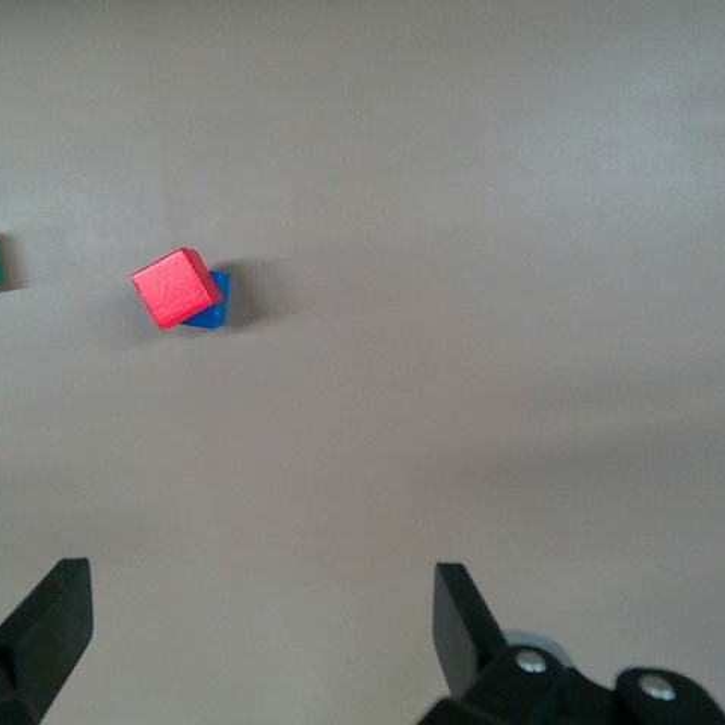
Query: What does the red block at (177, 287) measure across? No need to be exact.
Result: Somewhere near 2 inches.
